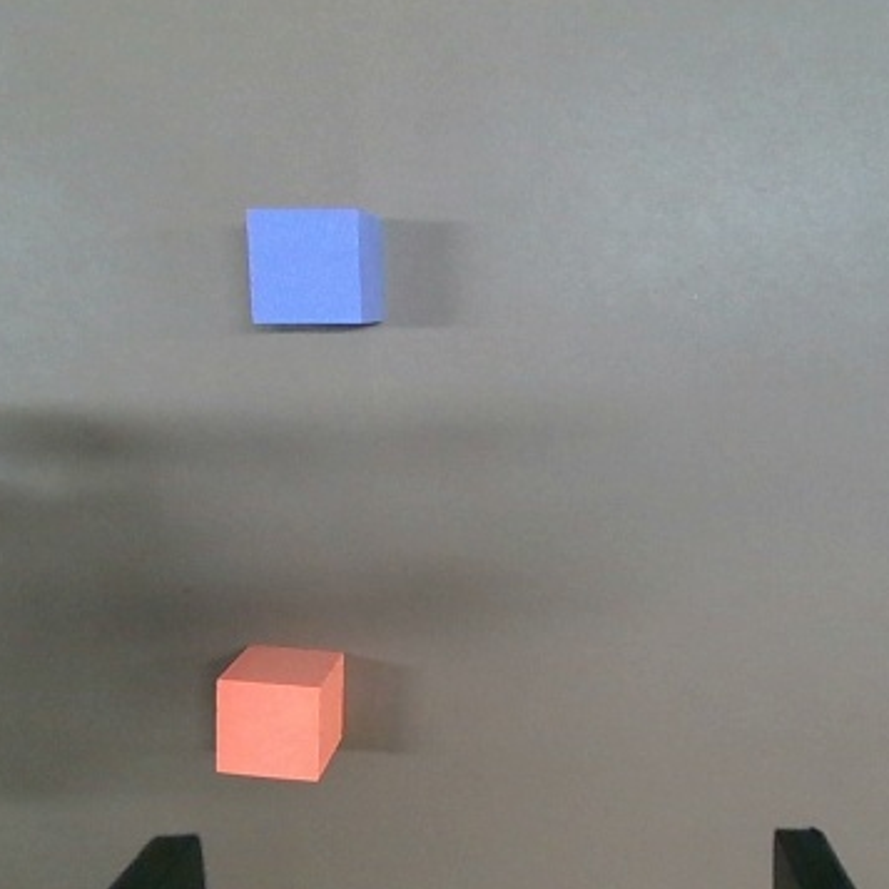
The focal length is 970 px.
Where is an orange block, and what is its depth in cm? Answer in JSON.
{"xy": [280, 693], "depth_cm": 56.3}
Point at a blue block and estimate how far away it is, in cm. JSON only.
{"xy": [312, 257], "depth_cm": 50.8}
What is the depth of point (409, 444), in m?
0.589
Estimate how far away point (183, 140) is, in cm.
55.5
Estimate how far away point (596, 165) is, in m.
0.551
